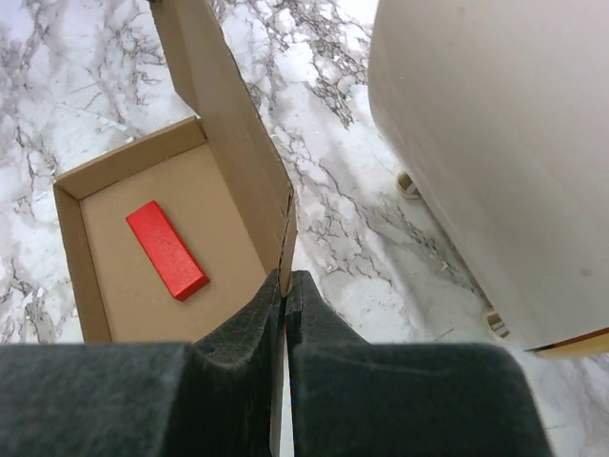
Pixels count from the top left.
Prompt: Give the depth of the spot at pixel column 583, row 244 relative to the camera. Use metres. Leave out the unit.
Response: 0.115

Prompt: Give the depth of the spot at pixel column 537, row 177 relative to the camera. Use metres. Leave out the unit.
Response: 0.124

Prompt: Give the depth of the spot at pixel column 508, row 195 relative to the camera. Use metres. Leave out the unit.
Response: 0.139

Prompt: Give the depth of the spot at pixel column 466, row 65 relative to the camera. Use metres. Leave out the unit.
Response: 0.138

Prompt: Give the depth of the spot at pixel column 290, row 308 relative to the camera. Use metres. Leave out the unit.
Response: 0.101

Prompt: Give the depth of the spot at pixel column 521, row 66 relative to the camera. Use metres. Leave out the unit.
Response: 0.119

